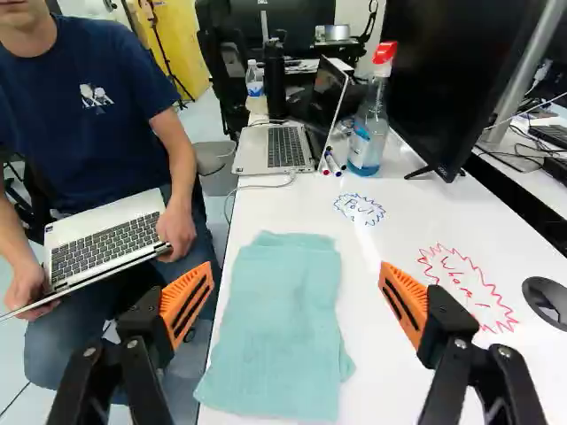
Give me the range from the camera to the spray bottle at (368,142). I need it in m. Somewhere near 0.487 meters.
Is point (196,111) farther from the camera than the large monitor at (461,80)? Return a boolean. True
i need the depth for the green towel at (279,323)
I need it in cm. About 27.5 centimeters.
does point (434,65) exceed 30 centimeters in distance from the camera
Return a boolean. True
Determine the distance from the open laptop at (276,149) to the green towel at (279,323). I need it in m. roughly 0.512 meters
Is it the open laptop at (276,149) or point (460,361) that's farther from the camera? The open laptop at (276,149) lies farther out.
